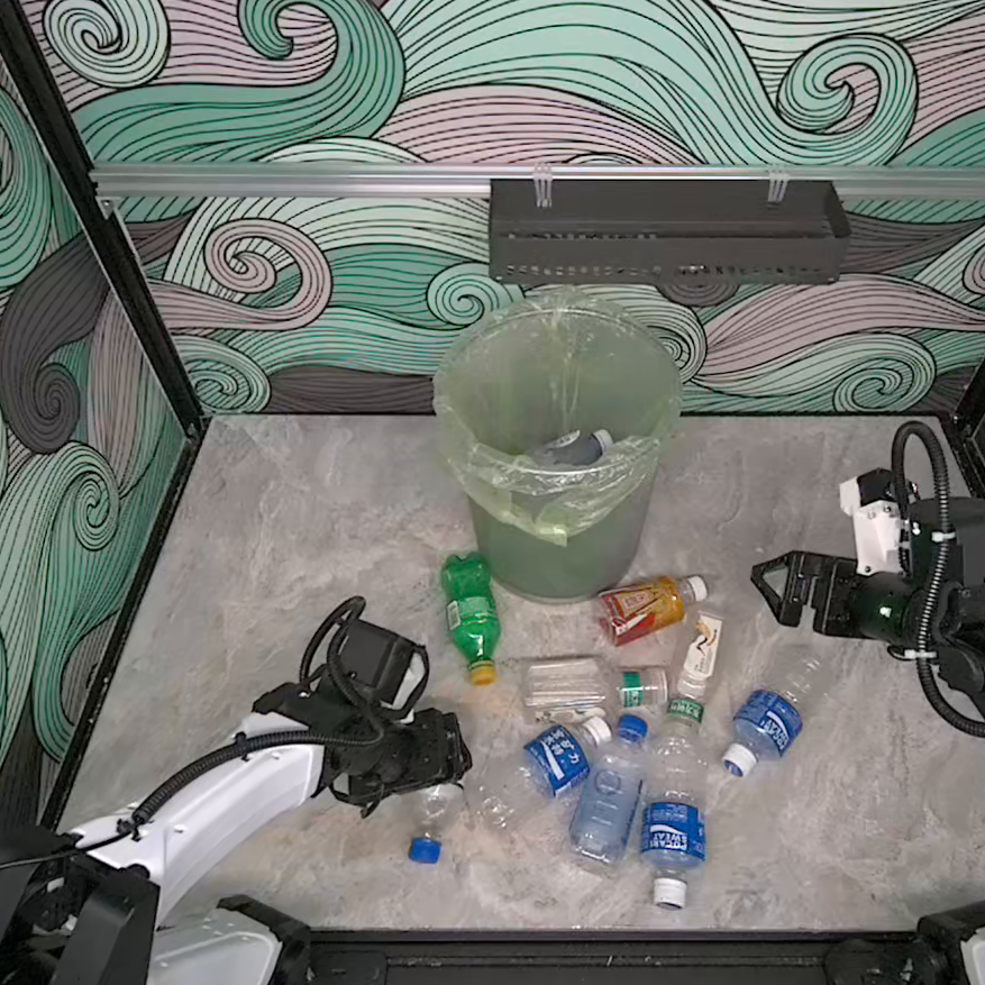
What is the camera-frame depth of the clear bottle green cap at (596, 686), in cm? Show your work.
Edge pixels: (522, 686), (671, 686)
Real size ≈ 17.6 cm
Size in the image = 671 − 522 = 149 px
Focal length ≈ 820 px
Distance = focal length × real size / size in the image = 820 × 17.6 / 149 = 96.9 cm
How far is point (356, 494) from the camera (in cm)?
114.6
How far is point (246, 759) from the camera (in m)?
0.55
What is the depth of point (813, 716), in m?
0.93
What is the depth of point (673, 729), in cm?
88.5
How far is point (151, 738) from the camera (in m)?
0.93
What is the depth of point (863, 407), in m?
1.27
